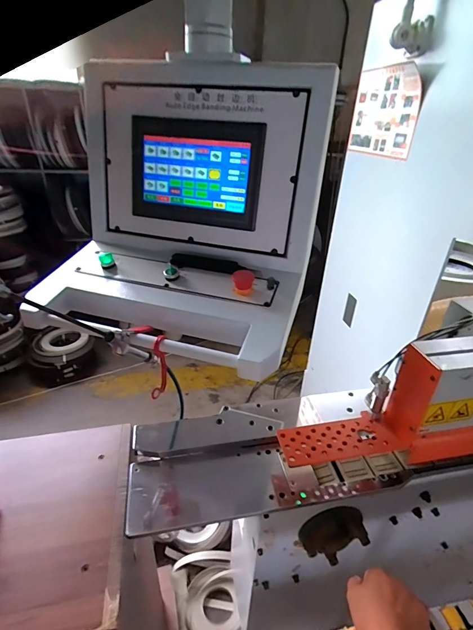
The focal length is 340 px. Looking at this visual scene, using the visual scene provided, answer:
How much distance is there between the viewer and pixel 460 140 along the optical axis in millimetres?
794

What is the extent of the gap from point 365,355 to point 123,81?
112.6 centimetres

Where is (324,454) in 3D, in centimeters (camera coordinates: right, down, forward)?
(15.4, 24.5, 60.6)

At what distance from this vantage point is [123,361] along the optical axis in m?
2.06

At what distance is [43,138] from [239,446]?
60.03 inches

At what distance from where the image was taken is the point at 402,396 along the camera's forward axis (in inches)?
24.67

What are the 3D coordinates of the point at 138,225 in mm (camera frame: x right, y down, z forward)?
(-199, -180, 696)

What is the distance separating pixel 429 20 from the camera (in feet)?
2.31

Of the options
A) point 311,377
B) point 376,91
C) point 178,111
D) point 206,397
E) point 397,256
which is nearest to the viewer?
point 178,111

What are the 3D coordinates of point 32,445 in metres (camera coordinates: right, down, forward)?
(-0.395, 0.254, 0.668)

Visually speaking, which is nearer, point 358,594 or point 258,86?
point 358,594

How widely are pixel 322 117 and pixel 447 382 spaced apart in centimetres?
48.1

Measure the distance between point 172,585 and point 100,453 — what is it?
2.905 feet

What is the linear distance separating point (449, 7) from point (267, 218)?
557 millimetres

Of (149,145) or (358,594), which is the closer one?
(358,594)

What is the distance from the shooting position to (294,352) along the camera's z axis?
2.37 m

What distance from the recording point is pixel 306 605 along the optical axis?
79.6 cm

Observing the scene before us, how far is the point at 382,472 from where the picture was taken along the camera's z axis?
25.87 inches

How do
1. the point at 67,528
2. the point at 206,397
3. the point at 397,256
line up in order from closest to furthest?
the point at 67,528
the point at 397,256
the point at 206,397

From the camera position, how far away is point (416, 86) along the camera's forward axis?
2.416ft

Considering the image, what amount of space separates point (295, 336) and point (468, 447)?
70.43 inches

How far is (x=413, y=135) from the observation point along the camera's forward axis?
0.79 metres

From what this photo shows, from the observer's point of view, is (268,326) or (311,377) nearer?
(268,326)
